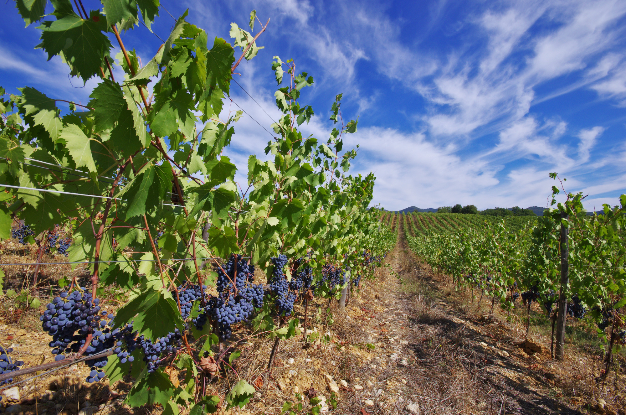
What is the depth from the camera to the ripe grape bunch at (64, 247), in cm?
250.0
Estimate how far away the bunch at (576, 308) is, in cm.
245.0
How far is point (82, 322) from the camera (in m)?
0.595
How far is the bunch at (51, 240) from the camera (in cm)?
250.0
